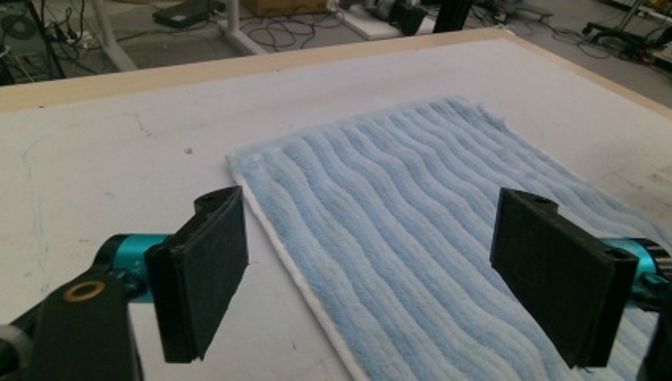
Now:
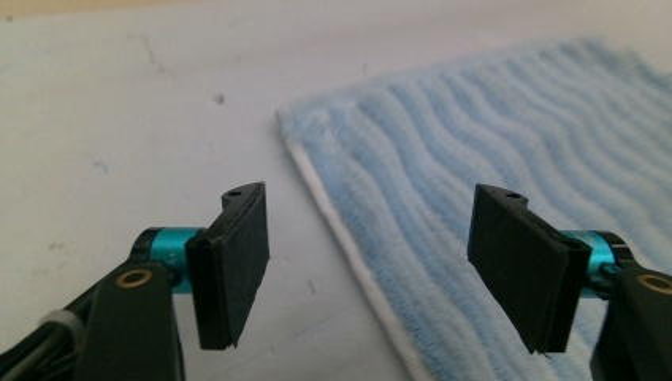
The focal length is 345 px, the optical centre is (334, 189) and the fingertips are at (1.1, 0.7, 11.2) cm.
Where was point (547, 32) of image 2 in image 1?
[422, 96]
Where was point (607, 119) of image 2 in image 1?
[455, 150]
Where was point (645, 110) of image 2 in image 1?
[484, 143]
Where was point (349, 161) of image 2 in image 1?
[273, 183]
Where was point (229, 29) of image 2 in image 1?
[195, 105]
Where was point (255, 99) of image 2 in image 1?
[213, 149]
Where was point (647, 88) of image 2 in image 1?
[487, 129]
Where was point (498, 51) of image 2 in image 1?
[385, 109]
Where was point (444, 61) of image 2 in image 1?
[346, 117]
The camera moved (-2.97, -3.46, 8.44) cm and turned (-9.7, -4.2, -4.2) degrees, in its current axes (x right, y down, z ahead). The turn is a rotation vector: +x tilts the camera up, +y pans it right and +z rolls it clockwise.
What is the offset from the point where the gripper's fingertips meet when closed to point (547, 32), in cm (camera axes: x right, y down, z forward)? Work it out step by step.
Same point in image 1: (422, 96)
Lens distortion: small
Without the rotation = (422, 96) rotated by (9.7, 4.2, 4.2) degrees = (466, 35)
Shift in x = 466 - 547 = -81 px
Pixels from centre = 466 - 334 = 132 px
Depth = (focal length * move right - pixels from centre * move ahead) / shift = (345 * (-2.97) - 132 * 8.44) / (-81) = (-1024.65 - 1114.08) / (-81) = -2138.73 / (-81) = 26.4 cm
Right of the camera ~ 16.6 cm
Down from the camera ~ -12.1 cm
From the fingertips = (right, down, depth) - fingertips = (16.6, -12.1, 26.4) - (1.1, 0.7, 11.2) = (15.5, -12.8, 15.2) cm
Between the fingers? no
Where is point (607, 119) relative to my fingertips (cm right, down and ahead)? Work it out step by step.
Same point in image 1: (455, 150)
Lens distortion: small
Without the rotation = (455, 150) rotated by (9.7, 4.2, 4.2) degrees = (494, 98)
Shift in x = 494 - 607 = -113 px
Pixels from centre = 494 - 334 = 160 px
Depth = (focal length * move right - pixels from centre * move ahead) / shift = (345 * (-2.97) - 160 * 8.44) / (-113) = (-1024.65 - 1350.4) / (-113) = -2375.05 / (-113) = 21.0 cm
Right of the camera ~ 16.9 cm
Down from the camera ~ -4.3 cm
From the fingertips = (right, down, depth) - fingertips = (16.9, -4.3, 21.0) - (1.1, 0.7, 11.2) = (15.8, -5.0, 9.8) cm
Between the fingers? no
